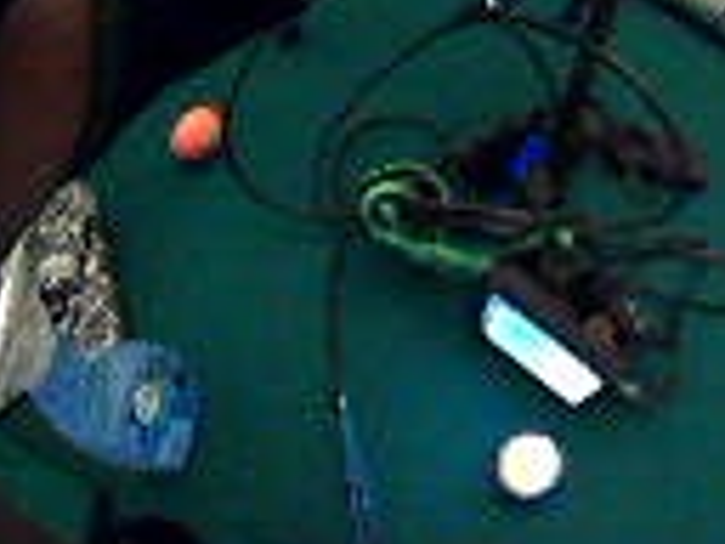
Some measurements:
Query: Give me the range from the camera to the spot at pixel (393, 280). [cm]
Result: By my estimate, the spot at pixel (393, 280) is 42.7 cm from the camera.
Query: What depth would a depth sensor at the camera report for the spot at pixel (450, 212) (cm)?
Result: From the lens, the spot at pixel (450, 212) is about 30.3 cm away.
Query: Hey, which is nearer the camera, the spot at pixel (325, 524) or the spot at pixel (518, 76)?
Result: Looking at the spot at pixel (325, 524) and the spot at pixel (518, 76), the camera sits closer to the spot at pixel (325, 524).
